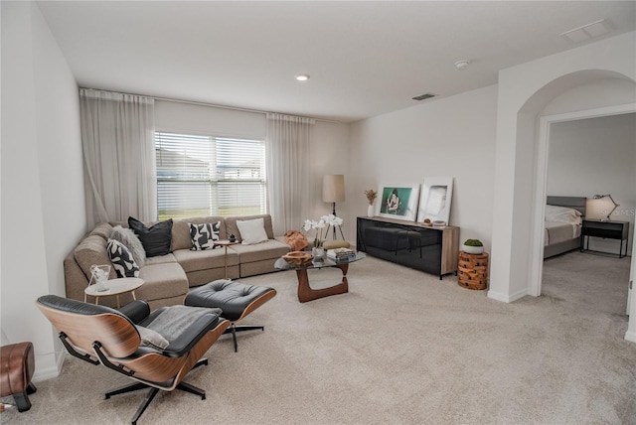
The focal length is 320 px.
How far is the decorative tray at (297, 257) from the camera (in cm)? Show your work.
Endpoints: (282, 257), (312, 257)
True size ~ 33.4 cm
Size in the image = 312 - 282 = 30 px
Depth = focal length * true size / size in the image = 320 * 33.4 / 30 = 356.3 cm
